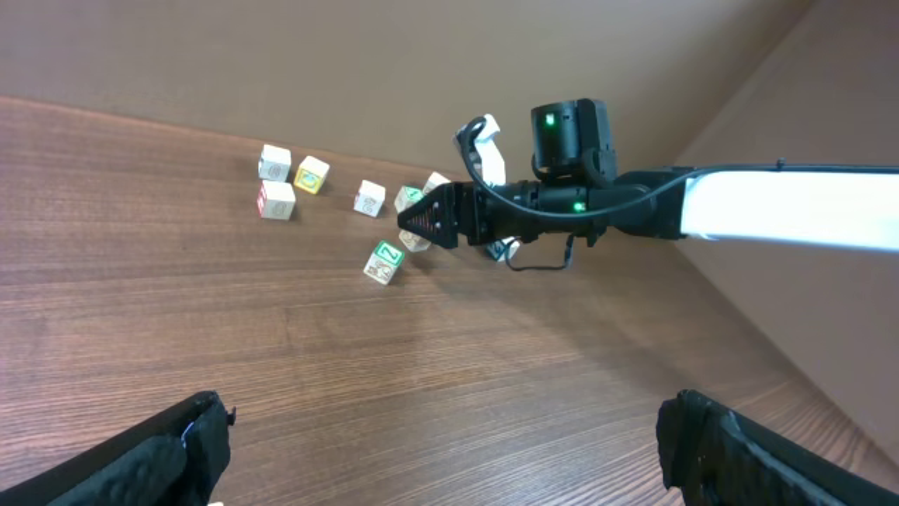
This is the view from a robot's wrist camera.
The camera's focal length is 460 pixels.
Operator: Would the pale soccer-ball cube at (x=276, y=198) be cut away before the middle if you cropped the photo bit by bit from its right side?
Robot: no
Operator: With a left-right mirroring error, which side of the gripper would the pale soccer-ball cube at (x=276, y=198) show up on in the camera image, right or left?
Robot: right
